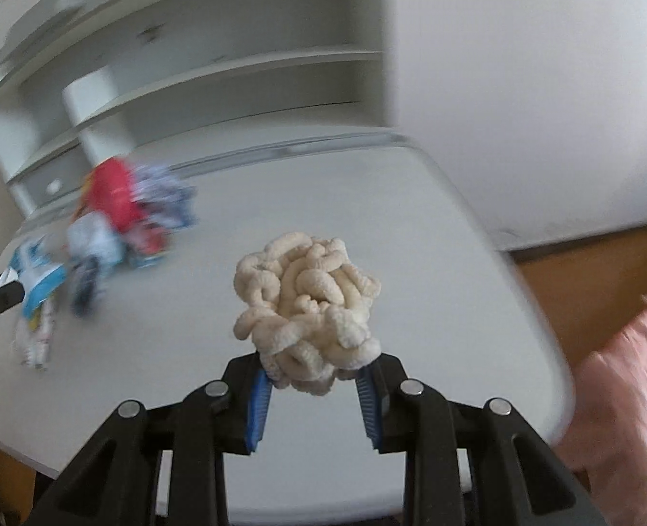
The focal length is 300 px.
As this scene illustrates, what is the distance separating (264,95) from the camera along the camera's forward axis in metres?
0.484

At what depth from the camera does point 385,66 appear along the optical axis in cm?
34.6

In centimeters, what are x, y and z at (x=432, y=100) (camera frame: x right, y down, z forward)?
(24.7, -36.5, 56.0)

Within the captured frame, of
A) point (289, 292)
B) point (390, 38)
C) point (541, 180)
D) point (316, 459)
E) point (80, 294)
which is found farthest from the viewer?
point (541, 180)

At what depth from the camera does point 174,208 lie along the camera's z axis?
253mm

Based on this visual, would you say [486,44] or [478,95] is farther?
[478,95]

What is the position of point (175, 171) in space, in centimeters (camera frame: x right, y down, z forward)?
(-22.0, -13.7, 38.5)

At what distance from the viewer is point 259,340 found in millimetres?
88

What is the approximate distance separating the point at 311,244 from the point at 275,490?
139 millimetres

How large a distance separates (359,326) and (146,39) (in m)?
0.595

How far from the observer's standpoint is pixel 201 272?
24.7cm

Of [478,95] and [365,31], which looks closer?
[365,31]

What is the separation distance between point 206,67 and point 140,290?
0.396 metres

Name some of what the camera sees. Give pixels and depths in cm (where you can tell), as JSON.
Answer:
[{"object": "red lid", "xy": [114, 192], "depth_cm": 22.6}, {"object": "white bench", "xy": [265, 428]}]

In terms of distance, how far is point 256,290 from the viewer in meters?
0.101

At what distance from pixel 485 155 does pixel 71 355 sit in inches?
35.96

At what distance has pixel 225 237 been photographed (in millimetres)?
275

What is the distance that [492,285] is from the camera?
21.0 centimetres
